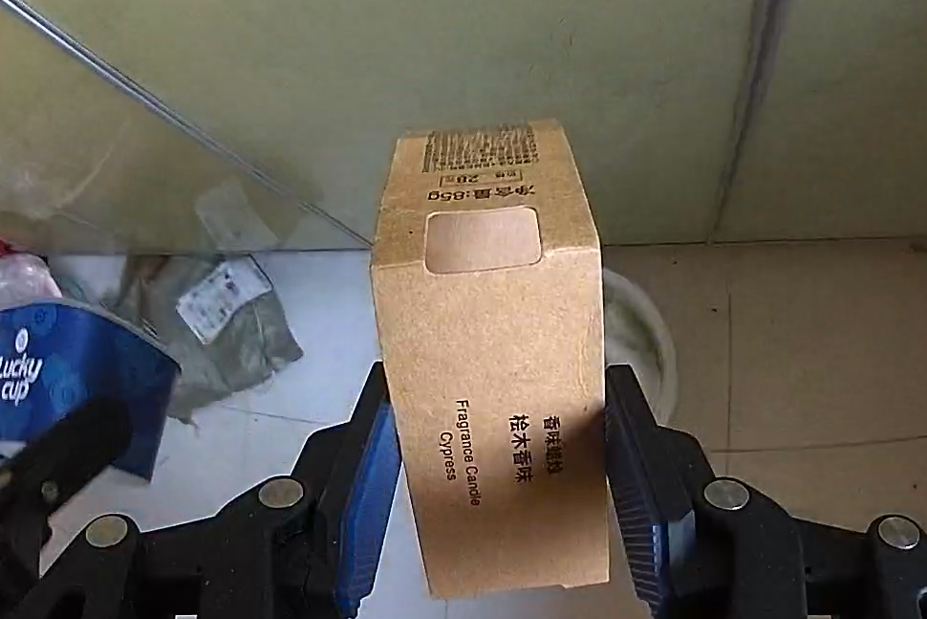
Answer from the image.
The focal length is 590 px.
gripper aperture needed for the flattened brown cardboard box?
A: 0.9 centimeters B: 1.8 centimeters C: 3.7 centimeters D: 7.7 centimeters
C: 3.7 centimeters
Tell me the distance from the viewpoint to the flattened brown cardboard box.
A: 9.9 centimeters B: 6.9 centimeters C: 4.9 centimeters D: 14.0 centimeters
A: 9.9 centimeters
